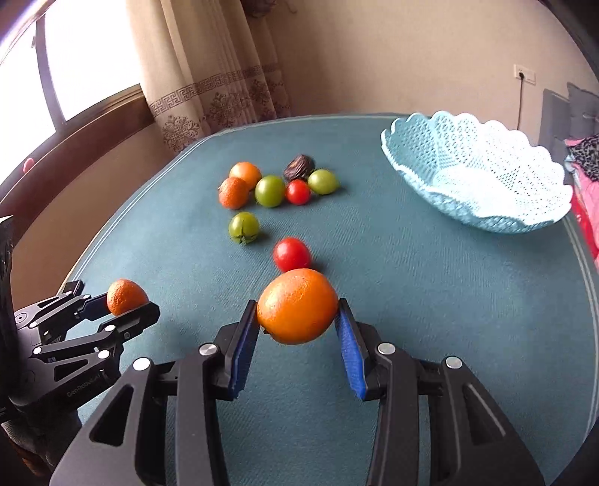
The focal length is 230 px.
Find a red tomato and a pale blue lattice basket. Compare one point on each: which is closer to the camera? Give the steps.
Red tomato: at (290, 254), depth ≈ 16.9 cm
Pale blue lattice basket: at (481, 174), depth ≈ 20.5 cm
Comparison: 16.9 < 20.5
Closer: red tomato
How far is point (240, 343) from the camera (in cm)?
8.1
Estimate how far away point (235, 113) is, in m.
0.748
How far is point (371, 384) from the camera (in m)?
0.061
